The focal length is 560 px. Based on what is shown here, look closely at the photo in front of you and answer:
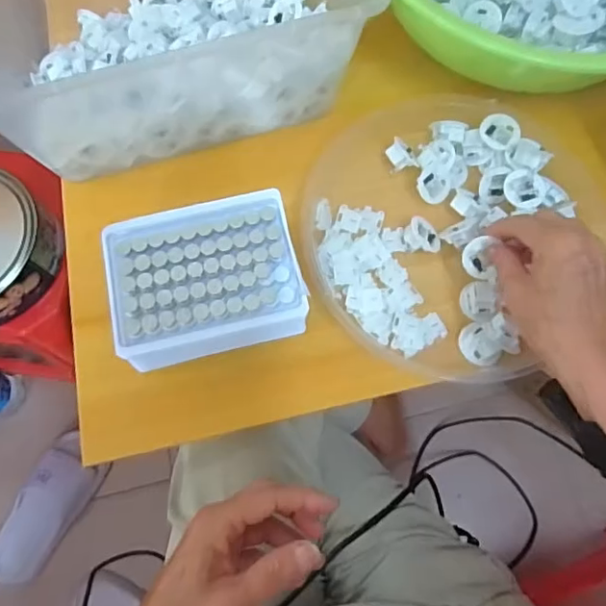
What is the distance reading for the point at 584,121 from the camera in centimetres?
49.0

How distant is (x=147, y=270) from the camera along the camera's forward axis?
1.256ft

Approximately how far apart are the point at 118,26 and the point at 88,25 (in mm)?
26

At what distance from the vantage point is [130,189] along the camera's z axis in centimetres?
48.6

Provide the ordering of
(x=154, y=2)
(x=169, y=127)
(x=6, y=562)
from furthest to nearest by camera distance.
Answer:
1. (x=6, y=562)
2. (x=154, y=2)
3. (x=169, y=127)

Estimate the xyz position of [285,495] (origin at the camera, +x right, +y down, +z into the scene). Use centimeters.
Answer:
(-1.1, 11.5, 35.1)

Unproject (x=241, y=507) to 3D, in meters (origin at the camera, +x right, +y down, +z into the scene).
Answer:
(-0.035, 0.117, 0.339)

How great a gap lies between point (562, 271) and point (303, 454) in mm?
247

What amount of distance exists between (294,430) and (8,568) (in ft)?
2.025

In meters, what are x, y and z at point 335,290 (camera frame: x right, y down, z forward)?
(0.025, -0.012, 0.431)

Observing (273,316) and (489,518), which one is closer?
(273,316)

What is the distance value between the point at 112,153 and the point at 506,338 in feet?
1.101

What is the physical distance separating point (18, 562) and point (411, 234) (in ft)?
2.472

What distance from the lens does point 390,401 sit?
762 mm

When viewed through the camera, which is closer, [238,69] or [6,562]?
[238,69]

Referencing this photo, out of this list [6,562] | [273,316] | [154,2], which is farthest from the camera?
[6,562]

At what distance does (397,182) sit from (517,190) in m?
0.098

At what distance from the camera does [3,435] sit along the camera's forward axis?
92.3 centimetres

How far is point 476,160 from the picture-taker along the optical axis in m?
0.465

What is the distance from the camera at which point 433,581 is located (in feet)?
1.509

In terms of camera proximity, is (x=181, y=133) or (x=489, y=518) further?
(x=489, y=518)

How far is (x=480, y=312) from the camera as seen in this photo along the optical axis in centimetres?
43.3

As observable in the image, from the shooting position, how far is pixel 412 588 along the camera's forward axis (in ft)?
1.503
